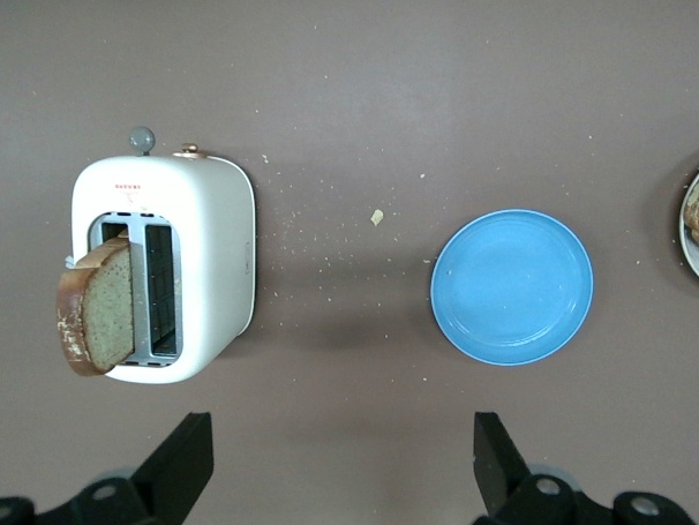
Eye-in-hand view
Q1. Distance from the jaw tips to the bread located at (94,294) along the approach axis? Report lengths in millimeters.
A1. 203mm.

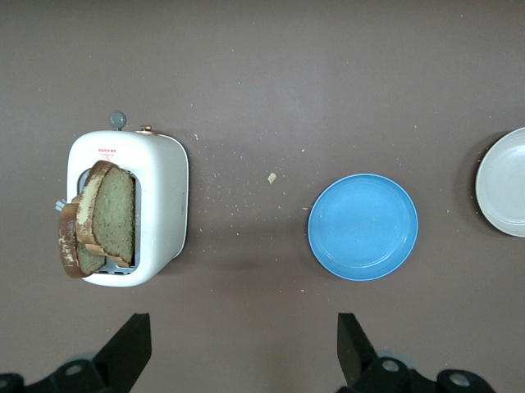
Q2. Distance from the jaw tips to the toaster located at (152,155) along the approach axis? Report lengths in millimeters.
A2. 282mm.

